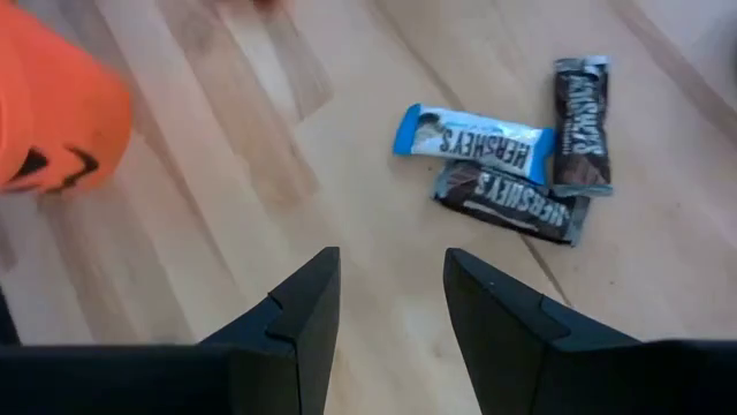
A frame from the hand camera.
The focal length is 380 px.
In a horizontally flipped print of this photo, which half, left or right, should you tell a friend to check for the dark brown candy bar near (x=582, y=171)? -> Left.
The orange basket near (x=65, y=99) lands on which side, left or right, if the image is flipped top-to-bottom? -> Left.
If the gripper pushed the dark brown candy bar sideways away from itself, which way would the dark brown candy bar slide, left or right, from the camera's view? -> Right.
